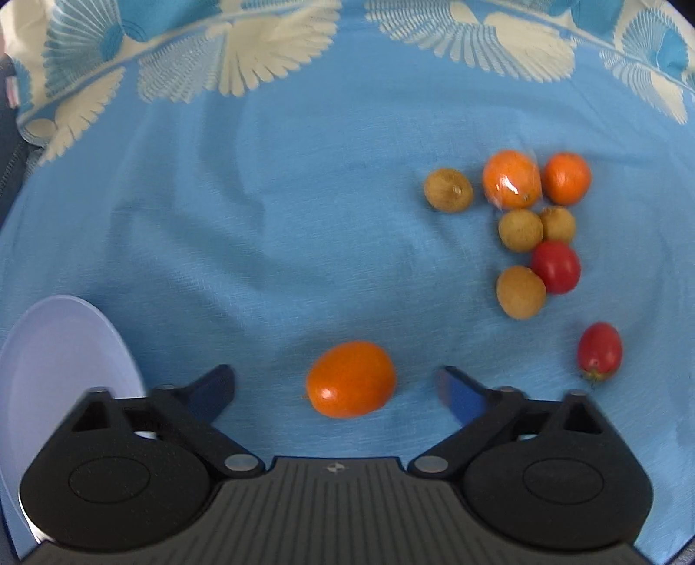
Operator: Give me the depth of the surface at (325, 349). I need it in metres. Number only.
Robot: 0.154
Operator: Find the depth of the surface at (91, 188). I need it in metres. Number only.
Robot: 0.204
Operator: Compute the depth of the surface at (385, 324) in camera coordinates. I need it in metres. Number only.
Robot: 0.156
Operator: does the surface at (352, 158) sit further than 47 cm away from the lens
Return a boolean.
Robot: False
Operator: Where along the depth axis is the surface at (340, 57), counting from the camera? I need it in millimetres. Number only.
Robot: 227
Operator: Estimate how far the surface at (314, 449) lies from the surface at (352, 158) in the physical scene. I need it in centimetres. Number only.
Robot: 16.6
